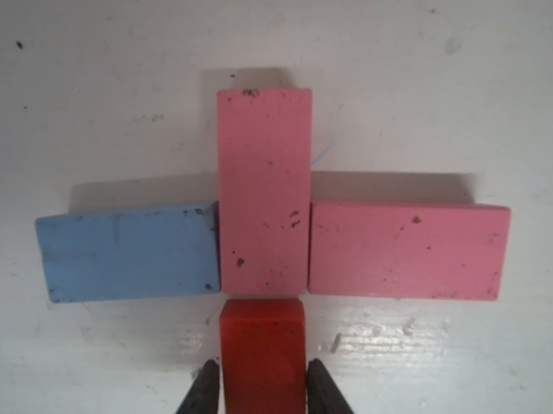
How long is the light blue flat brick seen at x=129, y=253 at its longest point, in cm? approx. 5.9 centimeters
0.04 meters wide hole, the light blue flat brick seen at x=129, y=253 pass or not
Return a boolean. true
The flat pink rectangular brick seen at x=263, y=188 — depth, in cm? approx. 7.9 centimeters
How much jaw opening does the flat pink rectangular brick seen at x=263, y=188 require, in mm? approx. 28 millimeters
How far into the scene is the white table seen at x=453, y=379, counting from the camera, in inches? approx. 4.0 inches
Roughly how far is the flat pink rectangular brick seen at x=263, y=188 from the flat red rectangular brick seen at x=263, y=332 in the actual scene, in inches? approx. 1.7 inches
